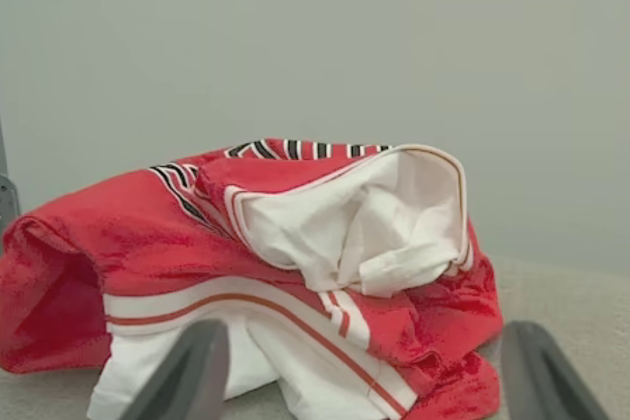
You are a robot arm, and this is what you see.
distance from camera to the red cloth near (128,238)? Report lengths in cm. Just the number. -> 27.9
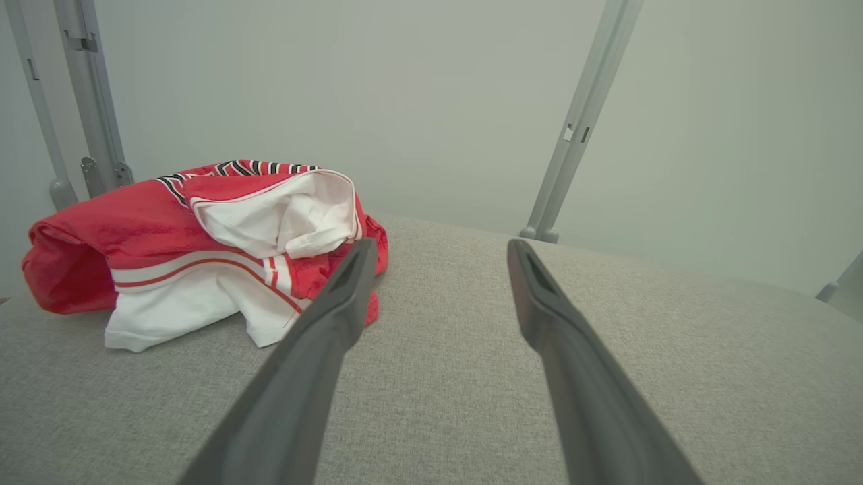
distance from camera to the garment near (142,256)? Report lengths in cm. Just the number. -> 20.0
